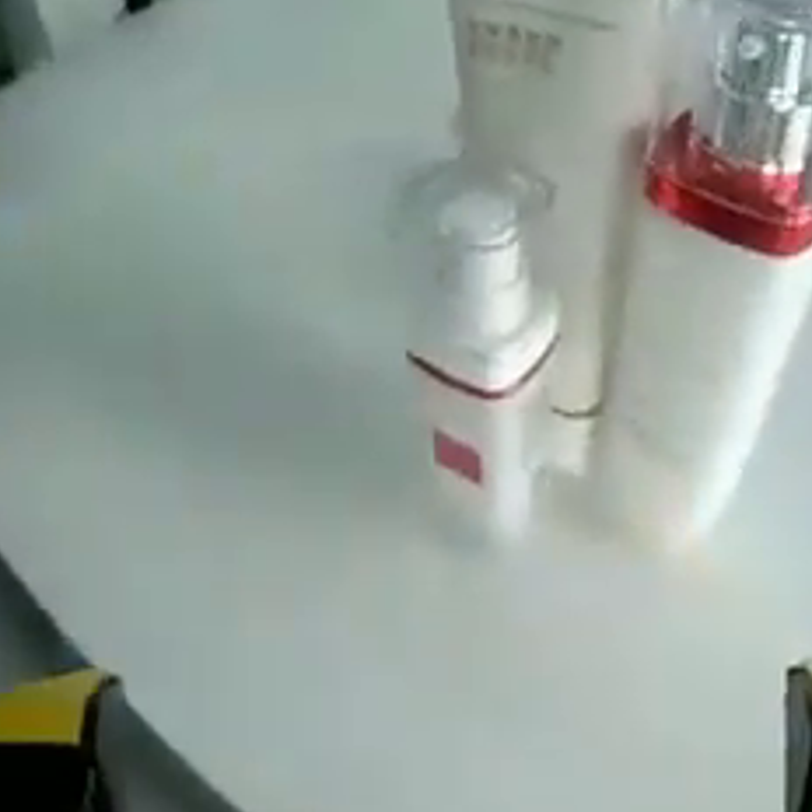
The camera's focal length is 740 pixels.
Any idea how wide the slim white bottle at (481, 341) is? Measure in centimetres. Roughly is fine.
3cm.
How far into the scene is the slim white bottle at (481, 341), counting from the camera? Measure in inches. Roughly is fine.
6in.
